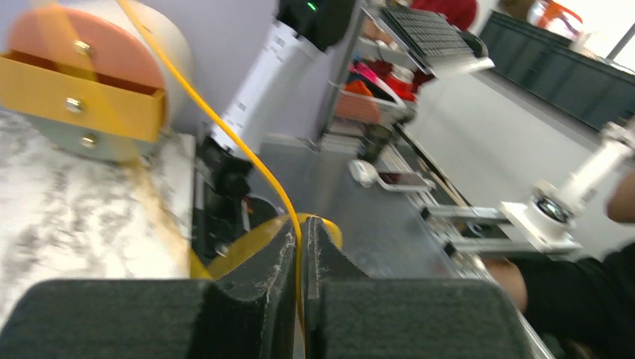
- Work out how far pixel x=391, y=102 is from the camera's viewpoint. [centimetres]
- Around 108.2 centimetres.
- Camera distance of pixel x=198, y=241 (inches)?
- It's 20.3 inches away.
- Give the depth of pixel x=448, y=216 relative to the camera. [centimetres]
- It's about 77.8 centimetres away.
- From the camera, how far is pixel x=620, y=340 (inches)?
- Roughly 29.8 inches from the viewpoint.
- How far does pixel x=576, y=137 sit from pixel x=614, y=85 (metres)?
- I get 0.308 metres.
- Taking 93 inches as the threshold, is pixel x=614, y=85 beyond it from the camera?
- No.
